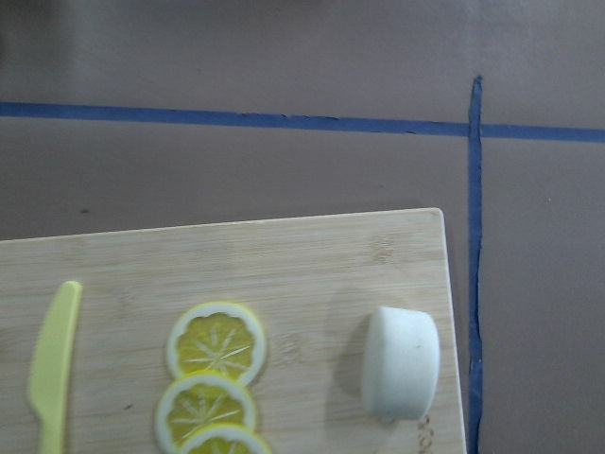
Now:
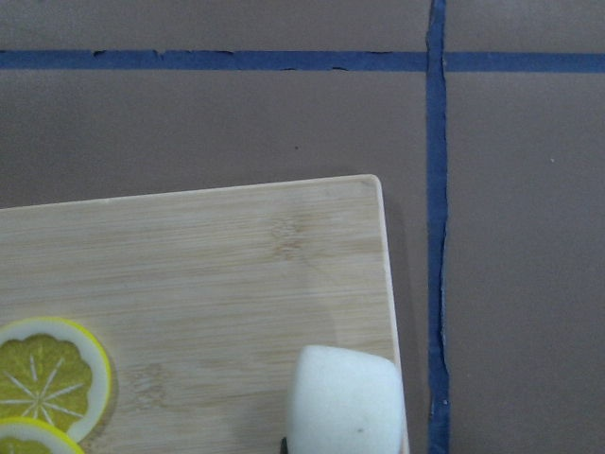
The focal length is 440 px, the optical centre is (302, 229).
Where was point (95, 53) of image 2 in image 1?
[242, 114]
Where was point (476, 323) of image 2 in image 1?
[501, 307]
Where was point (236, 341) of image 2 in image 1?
[349, 318]
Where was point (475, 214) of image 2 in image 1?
[500, 235]
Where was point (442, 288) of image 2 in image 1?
[479, 284]
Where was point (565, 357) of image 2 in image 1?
[556, 330]
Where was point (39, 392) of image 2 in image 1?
[217, 353]
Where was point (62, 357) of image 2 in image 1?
[233, 328]
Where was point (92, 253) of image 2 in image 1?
[250, 257]
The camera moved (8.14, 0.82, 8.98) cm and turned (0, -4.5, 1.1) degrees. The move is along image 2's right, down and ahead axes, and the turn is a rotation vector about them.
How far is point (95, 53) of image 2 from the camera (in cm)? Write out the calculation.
Same point in image 1: (242, 114)
Lens distortion: small
Corrected for the turn = (242, 114) rotated by (0, 4.5, -1.1) degrees = (275, 116)
Parallax in x = 275 - 95 = 180 px
Pixels from centre = 275 - 302 = -27 px
Depth = (focal length * move right - pixels from centre * move ahead) / parallax = (440 * 8.14 - (-27) * 8.98) / 180 = (3581.6 - (-242.46)) / 180 = 3824.06 / 180 = 21.2 cm
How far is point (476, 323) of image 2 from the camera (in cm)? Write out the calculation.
Same point in image 1: (501, 307)
Lens distortion: small
Corrected for the turn = (501, 307) rotated by (0, 4.5, -1.1) degrees = (546, 306)
Parallax in x = 546 - 476 = 70 px
Pixels from centre = 546 - 302 = 244 px
Depth = (focal length * move right - pixels from centre * move ahead) / parallax = (440 * 8.14 - 244 * 8.98) / 70 = (3581.6 - 2191.12) / 70 = 1390.48 / 70 = 19.9 cm
